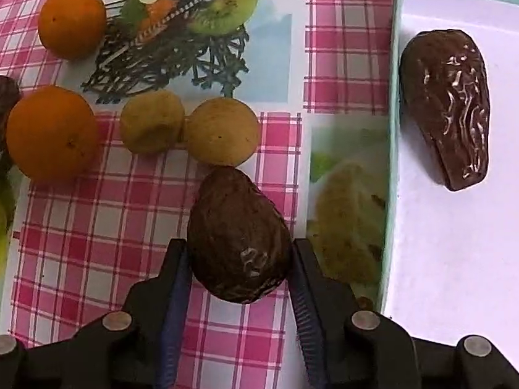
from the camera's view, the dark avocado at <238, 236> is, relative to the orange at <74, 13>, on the right.
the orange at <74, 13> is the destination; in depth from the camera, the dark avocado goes farther
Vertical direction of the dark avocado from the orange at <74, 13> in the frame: down
